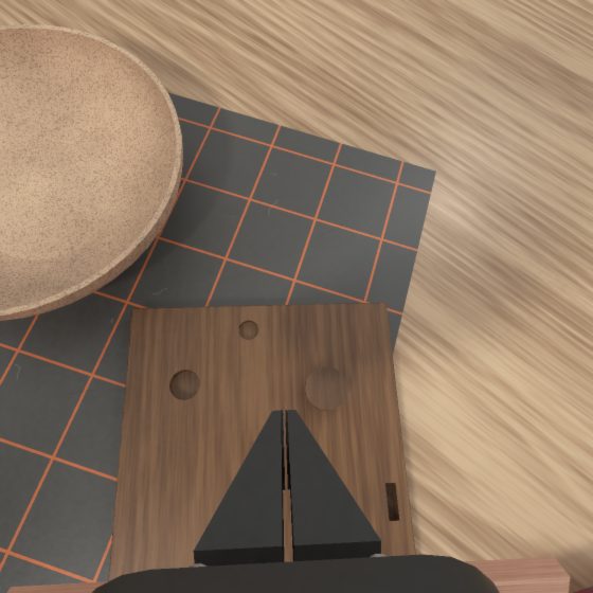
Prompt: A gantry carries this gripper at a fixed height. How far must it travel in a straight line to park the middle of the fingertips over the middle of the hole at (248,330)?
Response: About 0.055 meters.

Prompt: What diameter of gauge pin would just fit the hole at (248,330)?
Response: About 0.011 meters.

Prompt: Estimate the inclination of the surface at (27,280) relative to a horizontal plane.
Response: About 27 deg.

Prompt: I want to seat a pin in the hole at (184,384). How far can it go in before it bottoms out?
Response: About 0.005 meters.

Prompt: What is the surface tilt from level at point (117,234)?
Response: About 25 deg.

